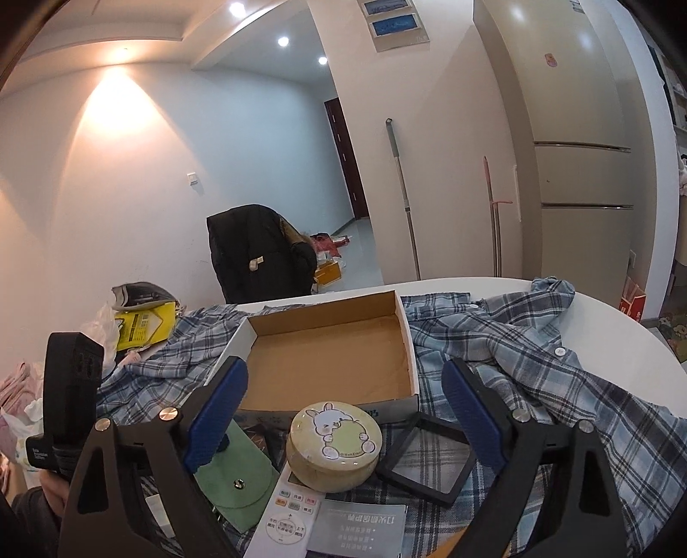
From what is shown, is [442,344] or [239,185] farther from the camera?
[239,185]

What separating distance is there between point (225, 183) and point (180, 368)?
7.034ft

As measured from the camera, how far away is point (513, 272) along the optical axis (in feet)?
4.516

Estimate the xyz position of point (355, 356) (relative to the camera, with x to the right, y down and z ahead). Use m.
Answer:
(0.017, 0.087, 0.320)

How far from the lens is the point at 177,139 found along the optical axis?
1.558 metres

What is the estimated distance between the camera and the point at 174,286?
5.379ft

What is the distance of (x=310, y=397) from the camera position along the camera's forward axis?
10.93 inches

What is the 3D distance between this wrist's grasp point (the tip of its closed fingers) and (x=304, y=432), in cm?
8.3

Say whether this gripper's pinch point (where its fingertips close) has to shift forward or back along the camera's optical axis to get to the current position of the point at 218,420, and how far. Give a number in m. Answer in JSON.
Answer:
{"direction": "back", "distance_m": 0.051}

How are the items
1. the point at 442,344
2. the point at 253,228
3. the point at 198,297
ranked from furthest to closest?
the point at 198,297
the point at 253,228
the point at 442,344

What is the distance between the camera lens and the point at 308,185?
3.269 m

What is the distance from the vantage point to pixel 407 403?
0.672 feet

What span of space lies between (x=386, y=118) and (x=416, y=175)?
0.385 meters

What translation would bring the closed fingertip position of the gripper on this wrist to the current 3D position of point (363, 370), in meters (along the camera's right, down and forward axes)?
(0.023, 0.061, 0.167)

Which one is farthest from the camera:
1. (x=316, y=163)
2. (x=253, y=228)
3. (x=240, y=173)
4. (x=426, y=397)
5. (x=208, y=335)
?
(x=316, y=163)

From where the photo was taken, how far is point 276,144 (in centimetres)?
268.1

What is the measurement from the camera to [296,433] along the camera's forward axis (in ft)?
0.546

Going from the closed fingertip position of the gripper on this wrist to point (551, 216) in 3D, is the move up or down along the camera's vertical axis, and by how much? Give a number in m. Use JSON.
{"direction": "up", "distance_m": 0.318}

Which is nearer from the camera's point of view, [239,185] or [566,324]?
[566,324]

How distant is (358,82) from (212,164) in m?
1.415

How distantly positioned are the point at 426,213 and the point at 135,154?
6.603ft

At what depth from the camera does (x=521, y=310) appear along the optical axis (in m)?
0.270

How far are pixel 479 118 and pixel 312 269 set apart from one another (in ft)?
4.294

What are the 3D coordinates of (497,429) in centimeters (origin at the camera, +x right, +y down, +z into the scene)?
(4.8, 4.4, 6.2)

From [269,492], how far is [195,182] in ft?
7.229

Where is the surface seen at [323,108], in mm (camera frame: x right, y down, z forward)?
(-310, -2964, 3675)
